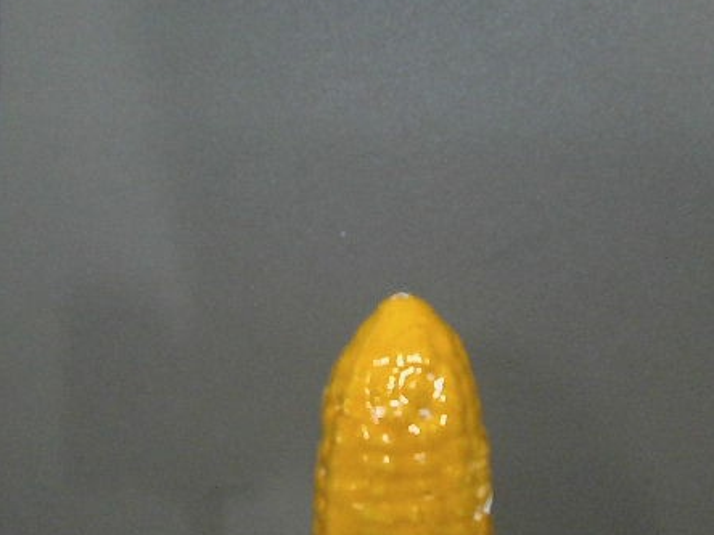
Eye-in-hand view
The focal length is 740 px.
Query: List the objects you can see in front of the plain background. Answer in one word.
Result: Corn
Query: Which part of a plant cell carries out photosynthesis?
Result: The chloroplast
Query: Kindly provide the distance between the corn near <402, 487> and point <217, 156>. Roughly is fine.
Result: 94 millimeters
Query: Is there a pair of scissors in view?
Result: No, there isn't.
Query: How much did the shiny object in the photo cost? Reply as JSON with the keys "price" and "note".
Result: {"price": null, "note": "The photo can't show what it cost."}
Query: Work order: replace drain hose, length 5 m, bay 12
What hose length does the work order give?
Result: The work order gives a hose length of 5 m.
